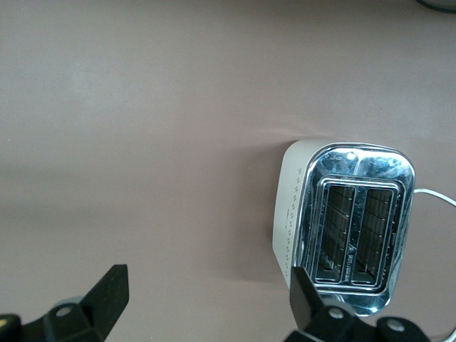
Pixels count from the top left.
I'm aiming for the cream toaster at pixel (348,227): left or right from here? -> To bring the tool in line with the cream toaster at pixel (348,227), nudge it right.
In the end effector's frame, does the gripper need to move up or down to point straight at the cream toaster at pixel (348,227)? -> In the gripper's own frame, pointing straight at the cream toaster at pixel (348,227) requires the gripper to move down.
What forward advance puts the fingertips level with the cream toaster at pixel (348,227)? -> The approach depth from the fingertips to the cream toaster at pixel (348,227) is about 21.2 centimetres.
